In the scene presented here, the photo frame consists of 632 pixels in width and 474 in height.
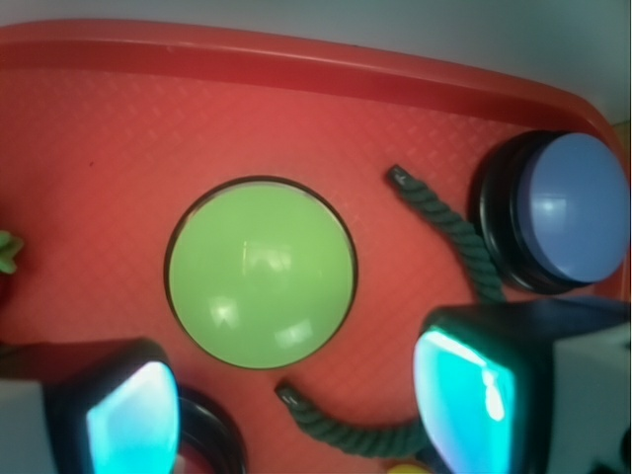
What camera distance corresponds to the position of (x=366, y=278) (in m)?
0.163

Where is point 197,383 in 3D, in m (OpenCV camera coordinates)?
(-0.049, 0.068, 0.154)

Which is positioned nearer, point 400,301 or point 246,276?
point 246,276

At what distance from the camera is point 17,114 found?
148 mm

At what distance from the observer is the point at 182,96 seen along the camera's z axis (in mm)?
156

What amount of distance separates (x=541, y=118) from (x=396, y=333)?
5.62 inches

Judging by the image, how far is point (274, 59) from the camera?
149mm

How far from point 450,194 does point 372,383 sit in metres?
0.105

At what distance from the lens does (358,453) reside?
0.151m

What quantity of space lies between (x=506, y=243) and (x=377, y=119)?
8.7 centimetres

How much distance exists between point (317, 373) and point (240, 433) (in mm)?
47

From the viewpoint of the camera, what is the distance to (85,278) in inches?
5.91

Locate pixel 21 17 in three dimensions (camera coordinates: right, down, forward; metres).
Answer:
(-0.133, -0.107, 0.133)

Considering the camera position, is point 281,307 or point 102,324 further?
point 102,324

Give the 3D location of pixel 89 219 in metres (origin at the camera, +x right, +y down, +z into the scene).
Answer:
(-0.100, -0.011, 0.151)

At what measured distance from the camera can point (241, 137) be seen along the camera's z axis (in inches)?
6.24

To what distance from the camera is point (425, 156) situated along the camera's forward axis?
167mm

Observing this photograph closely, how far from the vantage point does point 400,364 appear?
6.43 inches

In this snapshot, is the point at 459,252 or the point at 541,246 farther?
the point at 459,252

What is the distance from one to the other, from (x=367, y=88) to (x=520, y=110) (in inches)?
3.35

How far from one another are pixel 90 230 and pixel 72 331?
49 mm
